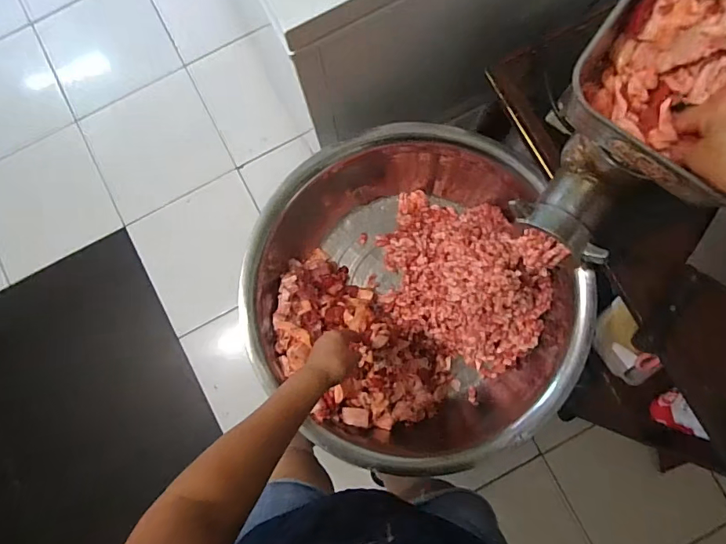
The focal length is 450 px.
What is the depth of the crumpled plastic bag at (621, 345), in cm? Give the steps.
Edges: (601, 313), (643, 382)
True size ≈ 15.6 cm
Size in the image = sqrt((643 - 601)^2 + (382 - 313)^2) = 81 px
Depth = focal length * true size / size in the image = 450 * 15.6 / 81 = 86.7 cm
